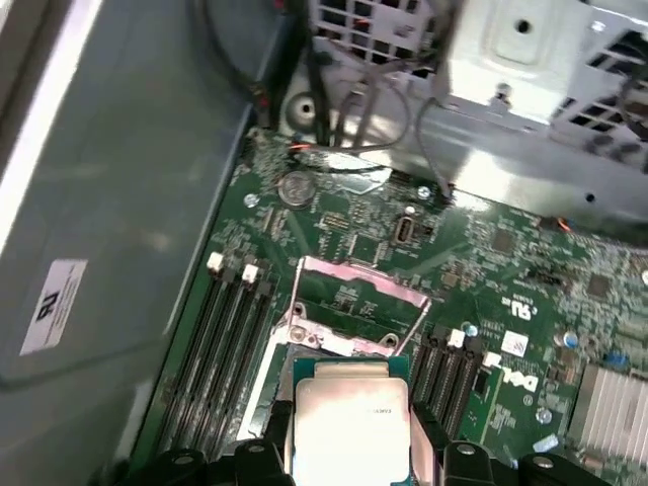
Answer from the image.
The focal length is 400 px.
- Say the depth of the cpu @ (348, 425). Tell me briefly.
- I'd say 14.6 centimetres.
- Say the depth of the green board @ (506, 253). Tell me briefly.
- It's roughly 22.9 centimetres from the lens.
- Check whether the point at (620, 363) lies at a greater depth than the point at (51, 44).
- yes
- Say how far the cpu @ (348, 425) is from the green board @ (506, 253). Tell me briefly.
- Roughly 14.1 centimetres.
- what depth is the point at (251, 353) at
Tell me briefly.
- Maybe 22.7 centimetres.
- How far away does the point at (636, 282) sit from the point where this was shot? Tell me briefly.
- Around 22.5 centimetres.
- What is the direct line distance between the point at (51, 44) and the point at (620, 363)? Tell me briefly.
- The distance is about 28.2 centimetres.
